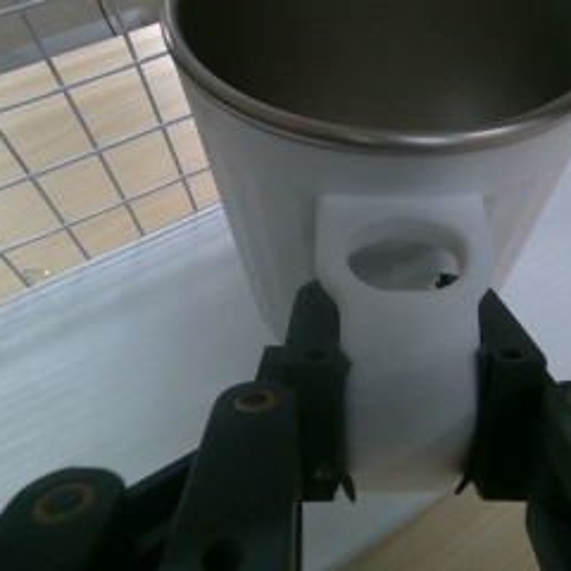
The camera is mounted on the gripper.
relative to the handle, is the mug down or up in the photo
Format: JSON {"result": "up"}
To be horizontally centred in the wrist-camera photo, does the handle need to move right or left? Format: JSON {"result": "left"}
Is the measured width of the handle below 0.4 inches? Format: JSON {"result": false}
